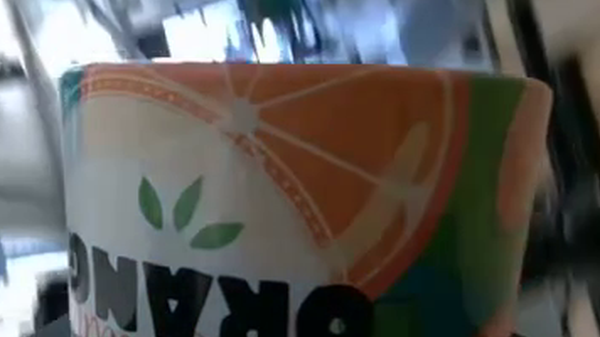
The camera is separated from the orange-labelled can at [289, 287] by 59 mm.
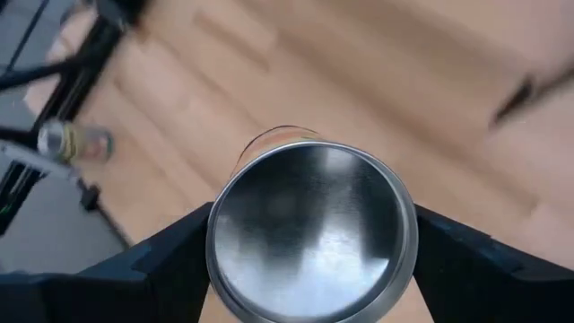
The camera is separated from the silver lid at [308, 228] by 87 mm.
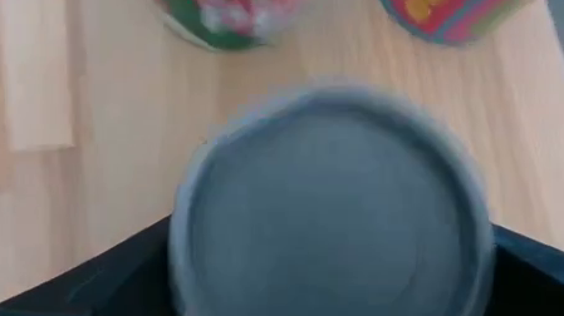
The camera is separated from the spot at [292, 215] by 87 mm.
